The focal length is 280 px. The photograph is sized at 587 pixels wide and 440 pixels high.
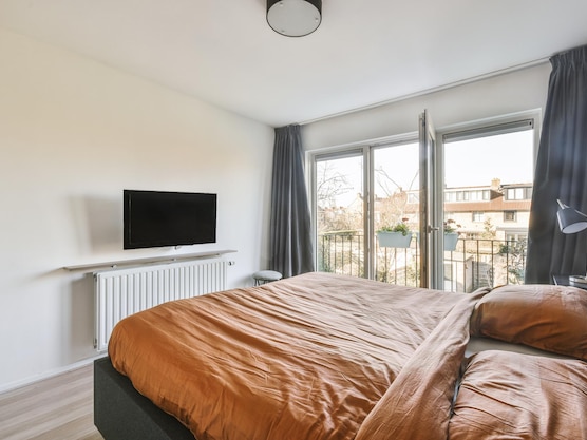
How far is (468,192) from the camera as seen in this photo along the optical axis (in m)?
2.87

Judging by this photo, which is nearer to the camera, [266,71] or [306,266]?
[266,71]

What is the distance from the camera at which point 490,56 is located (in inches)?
90.2

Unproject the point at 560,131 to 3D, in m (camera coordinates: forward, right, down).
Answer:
(2.20, 2.10, -0.70)

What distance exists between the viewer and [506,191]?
2663 mm

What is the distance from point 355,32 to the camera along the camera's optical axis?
2011mm

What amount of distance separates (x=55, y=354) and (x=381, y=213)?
341 cm

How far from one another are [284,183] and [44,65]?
101 inches

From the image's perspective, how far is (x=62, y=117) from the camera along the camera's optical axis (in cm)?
231

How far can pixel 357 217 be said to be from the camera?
144 inches

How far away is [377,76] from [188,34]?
1645 millimetres

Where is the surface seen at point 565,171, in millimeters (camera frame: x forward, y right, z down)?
(2177, 2120, -378)

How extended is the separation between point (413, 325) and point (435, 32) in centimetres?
201

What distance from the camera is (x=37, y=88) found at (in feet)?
7.20

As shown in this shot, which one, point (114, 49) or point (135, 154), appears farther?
point (135, 154)

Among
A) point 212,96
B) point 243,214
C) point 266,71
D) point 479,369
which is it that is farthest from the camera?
point 243,214

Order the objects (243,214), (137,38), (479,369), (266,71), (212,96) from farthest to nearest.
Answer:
(243,214) → (212,96) → (266,71) → (137,38) → (479,369)

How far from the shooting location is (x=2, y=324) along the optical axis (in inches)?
80.8

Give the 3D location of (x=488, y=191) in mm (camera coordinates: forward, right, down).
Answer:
(2762, 1921, -281)

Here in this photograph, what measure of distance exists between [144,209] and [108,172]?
442 mm

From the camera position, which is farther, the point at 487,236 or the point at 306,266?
the point at 306,266

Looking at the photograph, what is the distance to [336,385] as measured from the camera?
35.4 inches

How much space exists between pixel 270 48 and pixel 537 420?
249 cm
